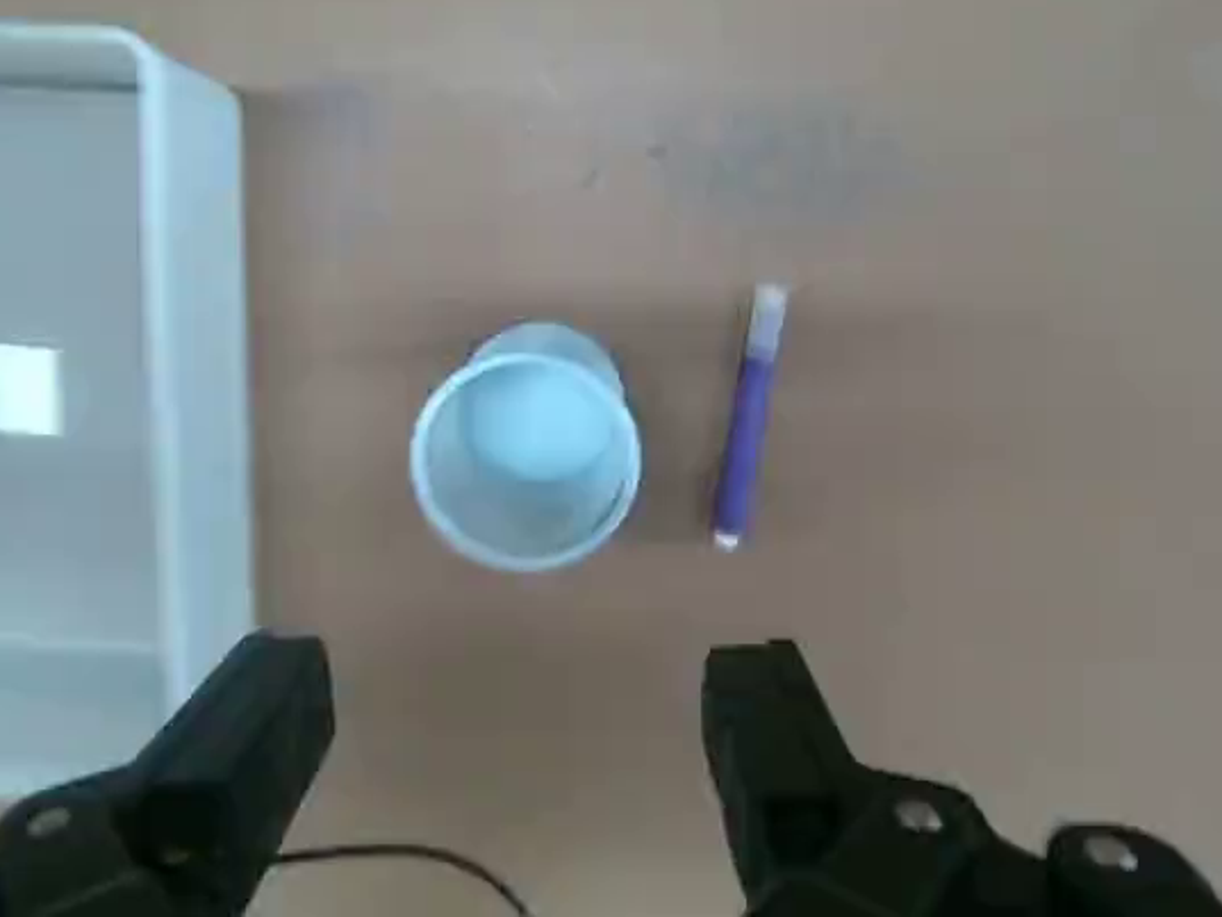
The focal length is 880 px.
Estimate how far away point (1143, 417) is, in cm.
44.3
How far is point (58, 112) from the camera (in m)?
0.414
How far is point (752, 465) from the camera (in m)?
0.442
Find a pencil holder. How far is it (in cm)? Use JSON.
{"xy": [522, 447], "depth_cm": 44.4}
